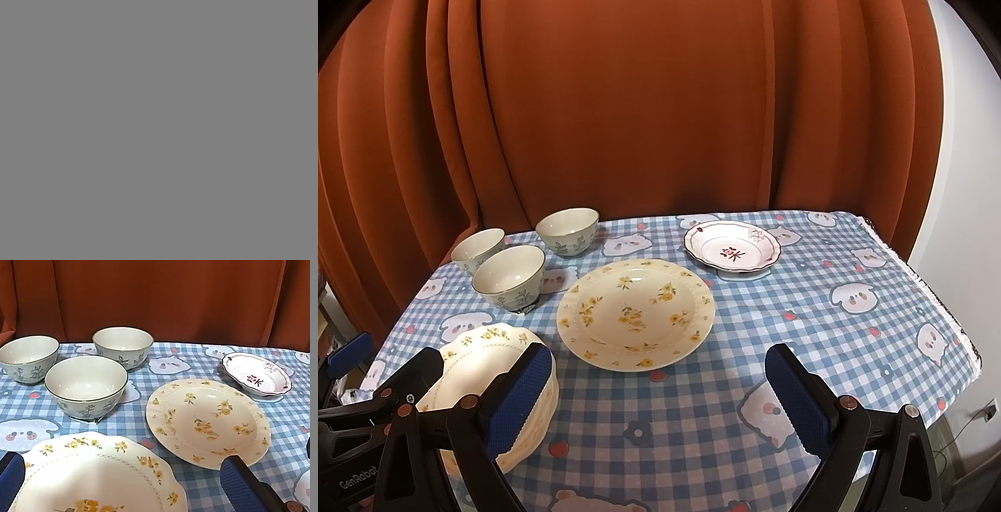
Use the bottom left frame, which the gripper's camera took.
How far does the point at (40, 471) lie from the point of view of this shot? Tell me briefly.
Around 25.5 centimetres.
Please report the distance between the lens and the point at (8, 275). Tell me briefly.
I'd estimate 41.0 centimetres.
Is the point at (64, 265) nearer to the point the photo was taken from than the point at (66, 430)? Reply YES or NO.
NO.
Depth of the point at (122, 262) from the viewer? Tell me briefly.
Around 48.8 centimetres.
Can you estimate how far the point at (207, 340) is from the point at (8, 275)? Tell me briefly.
That's roughly 54.5 centimetres.
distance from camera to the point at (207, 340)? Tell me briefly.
66.1 centimetres from the camera.
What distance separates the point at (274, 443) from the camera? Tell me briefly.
37.4 centimetres from the camera.
